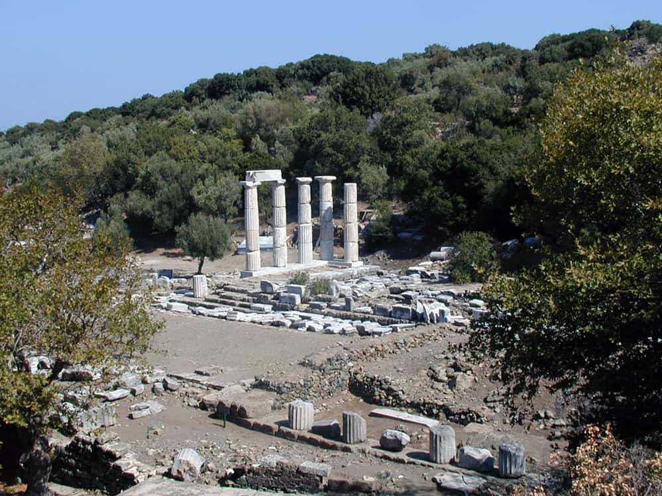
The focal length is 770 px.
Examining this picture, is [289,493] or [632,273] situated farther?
[289,493]

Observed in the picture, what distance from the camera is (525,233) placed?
38.3 ft

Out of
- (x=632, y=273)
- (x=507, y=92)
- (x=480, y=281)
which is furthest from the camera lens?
(x=507, y=92)

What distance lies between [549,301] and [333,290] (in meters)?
19.2

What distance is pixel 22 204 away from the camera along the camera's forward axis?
1352 centimetres

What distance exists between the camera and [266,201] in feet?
154

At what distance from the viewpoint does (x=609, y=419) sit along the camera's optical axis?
31.7 feet

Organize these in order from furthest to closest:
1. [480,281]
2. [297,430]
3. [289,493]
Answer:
1. [480,281]
2. [297,430]
3. [289,493]

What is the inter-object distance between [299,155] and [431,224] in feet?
45.6

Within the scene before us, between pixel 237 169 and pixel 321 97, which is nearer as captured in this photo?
pixel 237 169

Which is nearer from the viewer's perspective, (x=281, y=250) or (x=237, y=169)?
(x=281, y=250)

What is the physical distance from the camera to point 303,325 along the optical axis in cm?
2578

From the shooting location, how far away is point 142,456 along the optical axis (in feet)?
47.9

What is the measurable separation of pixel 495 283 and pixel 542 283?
79 centimetres

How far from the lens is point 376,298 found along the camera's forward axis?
92.3 ft

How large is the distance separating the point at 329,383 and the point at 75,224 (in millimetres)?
7592

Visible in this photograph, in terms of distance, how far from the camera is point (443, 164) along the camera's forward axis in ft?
127

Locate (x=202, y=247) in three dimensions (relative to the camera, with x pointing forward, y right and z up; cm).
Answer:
(3520, -587, 3)

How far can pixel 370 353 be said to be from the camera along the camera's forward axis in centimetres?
2036

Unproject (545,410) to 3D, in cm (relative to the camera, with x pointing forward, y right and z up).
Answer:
(1575, 437, -331)

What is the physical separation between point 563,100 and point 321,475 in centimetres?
766

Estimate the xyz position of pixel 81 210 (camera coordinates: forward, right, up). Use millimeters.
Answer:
(56413, -18241, 2717)

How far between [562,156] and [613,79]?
4.42 feet
